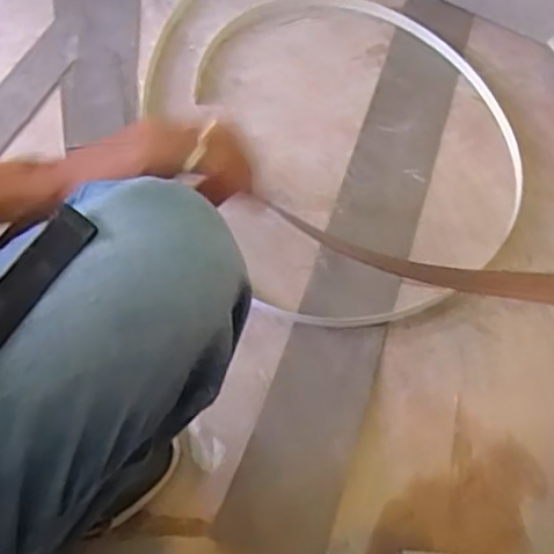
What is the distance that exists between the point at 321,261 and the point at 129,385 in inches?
18.22

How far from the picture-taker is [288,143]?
84.7 centimetres

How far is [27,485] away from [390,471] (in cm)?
39.5

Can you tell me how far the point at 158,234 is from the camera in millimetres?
333

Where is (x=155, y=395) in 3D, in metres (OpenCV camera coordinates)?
(-0.061, 0.061, 0.362)

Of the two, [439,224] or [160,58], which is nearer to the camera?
[439,224]

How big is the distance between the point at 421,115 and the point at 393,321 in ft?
0.987

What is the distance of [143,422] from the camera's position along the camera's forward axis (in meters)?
0.374

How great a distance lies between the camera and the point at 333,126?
847 millimetres

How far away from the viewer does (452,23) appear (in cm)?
93.3

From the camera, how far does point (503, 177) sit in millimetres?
812

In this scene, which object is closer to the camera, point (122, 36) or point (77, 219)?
point (77, 219)

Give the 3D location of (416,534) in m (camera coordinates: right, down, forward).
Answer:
(0.135, 0.245, 0.642)

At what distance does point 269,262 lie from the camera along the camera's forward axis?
77.8 cm

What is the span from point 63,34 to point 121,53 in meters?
0.090

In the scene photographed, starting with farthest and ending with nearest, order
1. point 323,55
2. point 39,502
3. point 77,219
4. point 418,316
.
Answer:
point 323,55 → point 418,316 → point 39,502 → point 77,219

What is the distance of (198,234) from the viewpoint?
1.125ft

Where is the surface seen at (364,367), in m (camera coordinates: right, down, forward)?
(0.093, 0.095, 0.702)

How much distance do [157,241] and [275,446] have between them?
0.366 metres

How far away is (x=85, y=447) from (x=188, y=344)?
0.077 m

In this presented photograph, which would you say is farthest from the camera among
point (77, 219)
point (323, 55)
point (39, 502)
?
point (323, 55)

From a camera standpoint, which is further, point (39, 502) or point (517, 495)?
point (517, 495)

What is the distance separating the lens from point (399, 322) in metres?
0.743
